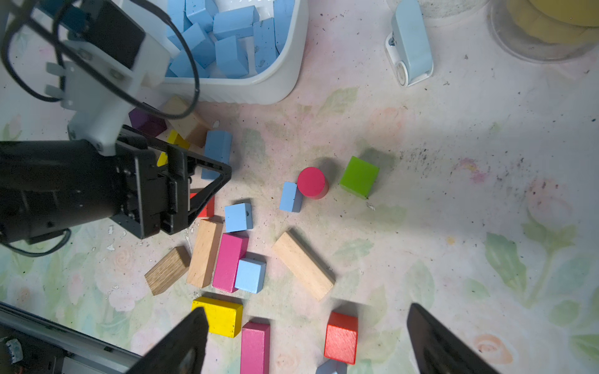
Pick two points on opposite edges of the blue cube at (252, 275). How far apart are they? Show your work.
True span ≈ 3.2 cm
Edge pixels: (237, 273), (263, 278)
Apparent span = √((263 − 237)² + (278 − 273)²) = 26 px
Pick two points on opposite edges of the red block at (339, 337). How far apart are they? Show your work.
True span ≈ 2.9 cm
Edge pixels: (326, 336), (357, 340)
Apparent span = √((357 − 326)² + (340 − 336)²) = 31 px
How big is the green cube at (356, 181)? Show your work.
True span ≈ 3.2 cm
Edge pixels: (351, 193), (366, 162)
Apparent span = √((366 − 351)² + (193 − 162)²) = 34 px
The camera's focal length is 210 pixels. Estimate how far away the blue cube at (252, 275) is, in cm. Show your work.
Distance from the camera = focal length × true span / apparent span = 210 × 3.2 / 26 = 25.8 cm
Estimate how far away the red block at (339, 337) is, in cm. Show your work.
Distance from the camera = focal length × true span / apparent span = 210 × 2.9 / 31 = 19.6 cm
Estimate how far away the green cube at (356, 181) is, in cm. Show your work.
Distance from the camera = focal length × true span / apparent span = 210 × 3.2 / 34 = 19.8 cm
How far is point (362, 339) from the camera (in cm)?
21.8
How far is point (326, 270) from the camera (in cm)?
23.4
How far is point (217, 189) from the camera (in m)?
0.217
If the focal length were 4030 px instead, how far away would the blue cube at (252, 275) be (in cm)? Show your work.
Distance from the camera = focal length × true span / apparent span = 4030 × 3.2 / 26 = 496.0 cm
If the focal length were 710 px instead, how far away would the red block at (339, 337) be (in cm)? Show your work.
Distance from the camera = focal length × true span / apparent span = 710 × 2.9 / 31 = 66.4 cm
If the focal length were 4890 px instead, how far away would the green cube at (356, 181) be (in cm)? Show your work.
Distance from the camera = focal length × true span / apparent span = 4890 × 3.2 / 34 = 460.2 cm
